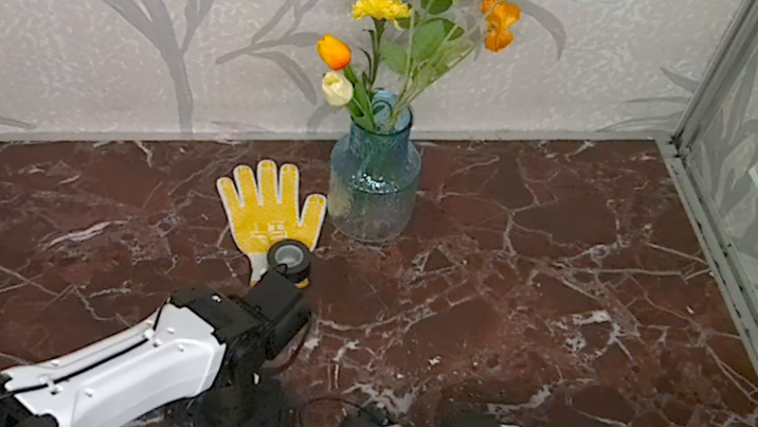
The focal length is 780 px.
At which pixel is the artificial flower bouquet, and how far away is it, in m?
(408, 52), 0.968 m
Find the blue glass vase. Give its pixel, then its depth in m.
(373, 173), 1.040 m
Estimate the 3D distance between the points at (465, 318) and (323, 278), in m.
0.197
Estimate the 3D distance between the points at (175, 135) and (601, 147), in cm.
68.3
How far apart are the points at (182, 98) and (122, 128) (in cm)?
12.3
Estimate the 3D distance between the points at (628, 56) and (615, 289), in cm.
36.1
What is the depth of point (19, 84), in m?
1.192
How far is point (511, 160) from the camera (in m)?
1.215
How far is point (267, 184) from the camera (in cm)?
117.3
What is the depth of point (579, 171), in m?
1.199
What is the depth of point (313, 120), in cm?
125.6
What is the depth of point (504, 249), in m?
1.101
